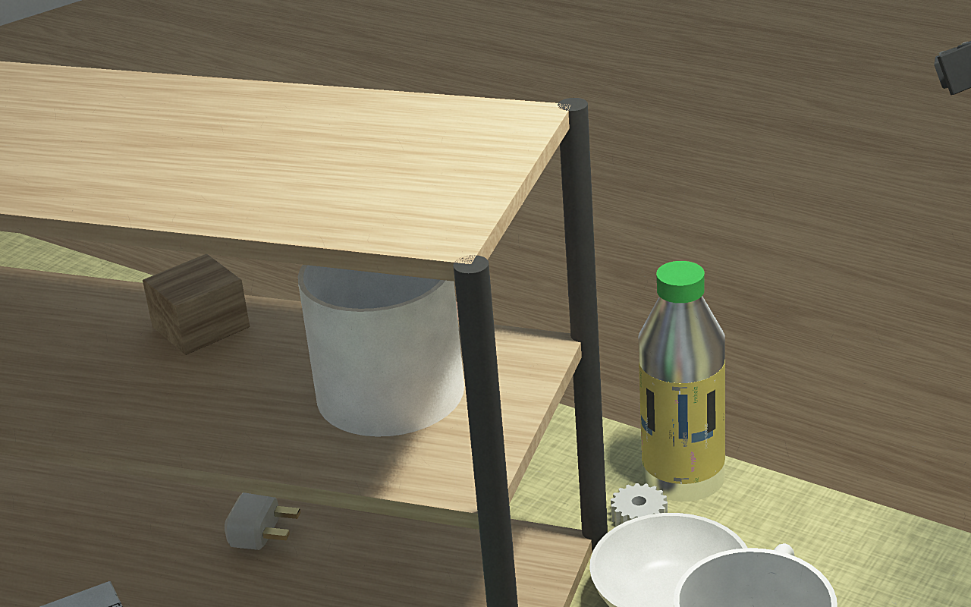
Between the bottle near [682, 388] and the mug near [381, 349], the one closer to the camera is the mug.
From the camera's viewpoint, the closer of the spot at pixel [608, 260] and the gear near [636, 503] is the gear near [636, 503].
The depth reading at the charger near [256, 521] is 1.09 meters.
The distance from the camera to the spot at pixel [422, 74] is 3.25 meters.
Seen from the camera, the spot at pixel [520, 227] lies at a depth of 2.72 meters.
